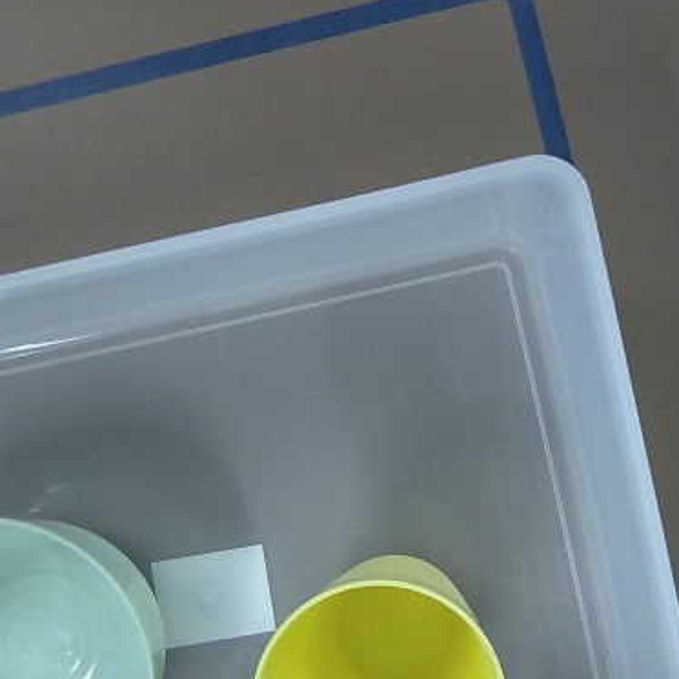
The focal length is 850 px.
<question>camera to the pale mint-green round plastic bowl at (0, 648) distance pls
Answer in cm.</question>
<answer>33.3 centimetres from the camera.</answer>
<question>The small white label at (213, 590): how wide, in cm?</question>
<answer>Close to 4.3 centimetres.</answer>
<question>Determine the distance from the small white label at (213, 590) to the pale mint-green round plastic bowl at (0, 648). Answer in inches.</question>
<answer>approx 3.4 inches</answer>
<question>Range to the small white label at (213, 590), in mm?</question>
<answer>That's 339 millimetres.</answer>
